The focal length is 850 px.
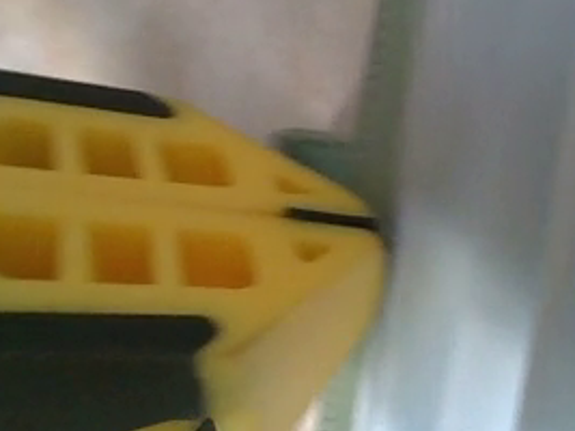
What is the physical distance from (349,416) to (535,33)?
0.262 feet

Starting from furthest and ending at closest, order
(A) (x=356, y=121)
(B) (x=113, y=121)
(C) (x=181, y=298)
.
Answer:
1. (A) (x=356, y=121)
2. (B) (x=113, y=121)
3. (C) (x=181, y=298)

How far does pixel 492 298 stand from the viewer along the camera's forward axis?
0.129 metres

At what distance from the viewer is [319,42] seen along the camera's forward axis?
15.2cm

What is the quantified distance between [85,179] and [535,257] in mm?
63

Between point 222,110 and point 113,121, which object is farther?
point 222,110

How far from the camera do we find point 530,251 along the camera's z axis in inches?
4.80

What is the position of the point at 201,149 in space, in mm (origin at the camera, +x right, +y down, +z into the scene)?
(-12, -10, 129)

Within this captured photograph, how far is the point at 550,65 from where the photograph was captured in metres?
0.115

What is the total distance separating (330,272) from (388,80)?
1.56 inches

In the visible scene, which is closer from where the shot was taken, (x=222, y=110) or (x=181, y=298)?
(x=181, y=298)

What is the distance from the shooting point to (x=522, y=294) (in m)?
0.124

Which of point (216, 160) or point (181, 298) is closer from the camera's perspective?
point (181, 298)

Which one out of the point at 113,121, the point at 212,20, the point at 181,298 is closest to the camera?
the point at 181,298

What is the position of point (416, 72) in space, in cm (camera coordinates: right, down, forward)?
(2.1, -2.3, 13.6)

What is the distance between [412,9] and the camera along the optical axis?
134 mm

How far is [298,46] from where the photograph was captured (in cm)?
15.6

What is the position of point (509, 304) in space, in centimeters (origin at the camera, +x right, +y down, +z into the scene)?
(3.3, 1.4, 12.6)

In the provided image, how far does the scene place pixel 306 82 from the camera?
0.511ft

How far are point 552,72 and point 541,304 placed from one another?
0.111 ft

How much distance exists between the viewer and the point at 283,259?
0.115 metres
